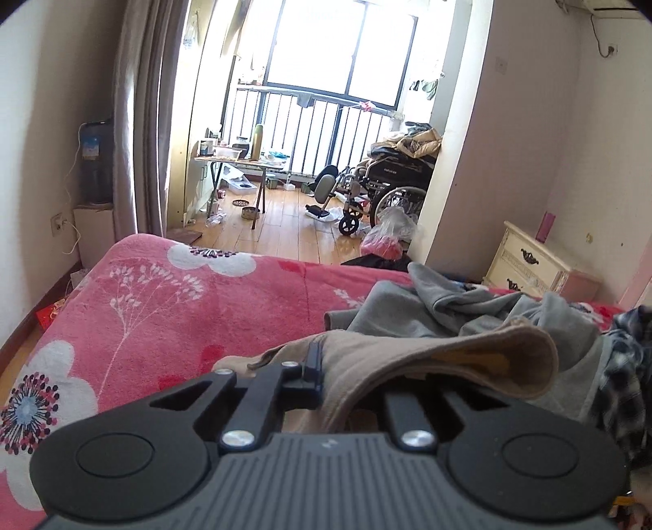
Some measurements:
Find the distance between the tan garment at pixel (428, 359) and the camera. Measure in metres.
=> 0.088
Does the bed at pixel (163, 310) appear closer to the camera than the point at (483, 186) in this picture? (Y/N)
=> Y
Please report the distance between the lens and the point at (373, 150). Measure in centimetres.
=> 185.4
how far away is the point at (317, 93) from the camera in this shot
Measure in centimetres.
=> 266.4
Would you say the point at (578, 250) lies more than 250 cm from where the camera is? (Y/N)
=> N
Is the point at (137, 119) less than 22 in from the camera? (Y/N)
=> N
